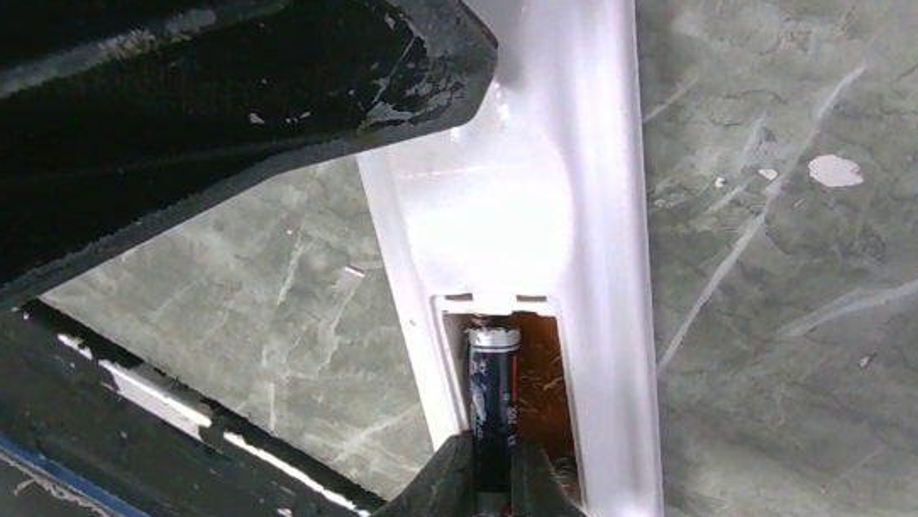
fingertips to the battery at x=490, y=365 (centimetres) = 2.2
